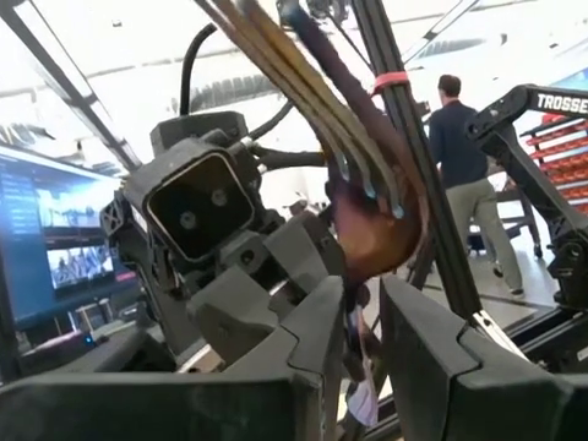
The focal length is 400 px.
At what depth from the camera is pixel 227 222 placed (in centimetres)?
20.7

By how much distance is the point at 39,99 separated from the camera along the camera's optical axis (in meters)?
3.676

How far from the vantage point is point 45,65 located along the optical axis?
2.276 m

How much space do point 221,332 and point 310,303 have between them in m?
0.094

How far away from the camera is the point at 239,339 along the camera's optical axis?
0.162m

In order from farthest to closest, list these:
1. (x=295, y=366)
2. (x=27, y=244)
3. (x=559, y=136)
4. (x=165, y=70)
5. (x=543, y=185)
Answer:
(x=165, y=70)
(x=559, y=136)
(x=27, y=244)
(x=543, y=185)
(x=295, y=366)

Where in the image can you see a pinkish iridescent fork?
(358, 227)

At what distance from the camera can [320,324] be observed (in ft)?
0.239

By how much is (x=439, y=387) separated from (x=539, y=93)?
70.2 centimetres

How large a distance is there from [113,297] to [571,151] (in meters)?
3.497

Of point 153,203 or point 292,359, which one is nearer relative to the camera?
point 292,359

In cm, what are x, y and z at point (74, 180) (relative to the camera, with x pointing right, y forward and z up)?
(-63.8, 121.9, 11.6)

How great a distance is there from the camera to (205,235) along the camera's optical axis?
204 mm

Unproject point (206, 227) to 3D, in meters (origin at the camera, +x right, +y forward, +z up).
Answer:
(-0.043, 0.203, -0.003)

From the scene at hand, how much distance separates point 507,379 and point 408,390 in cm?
3.5

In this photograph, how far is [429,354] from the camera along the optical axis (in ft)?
0.223

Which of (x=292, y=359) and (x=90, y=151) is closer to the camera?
(x=292, y=359)

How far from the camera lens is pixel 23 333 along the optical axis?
0.951 meters
